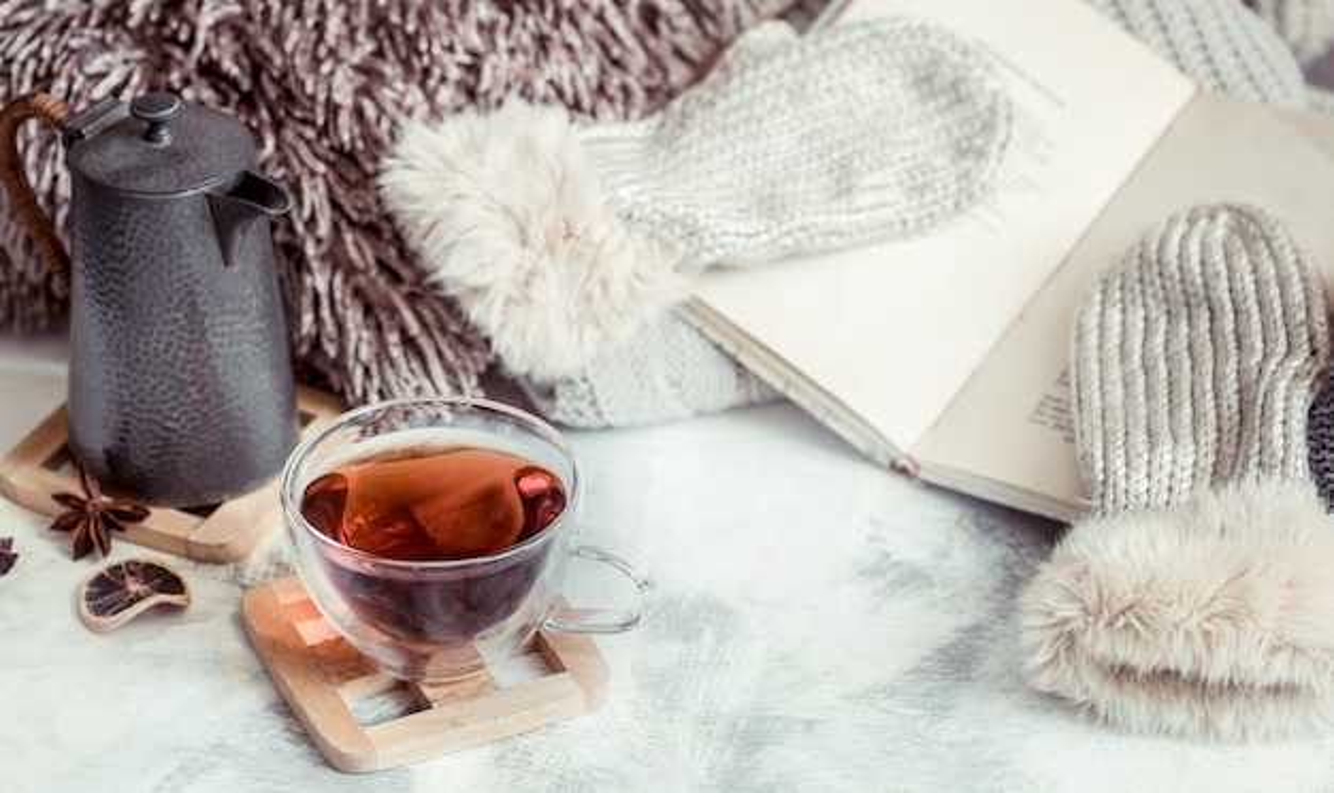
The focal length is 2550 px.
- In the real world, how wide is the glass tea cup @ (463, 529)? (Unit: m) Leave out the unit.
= 0.091
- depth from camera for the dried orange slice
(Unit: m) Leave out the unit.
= 0.842
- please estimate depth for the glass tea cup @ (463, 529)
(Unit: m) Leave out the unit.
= 0.811
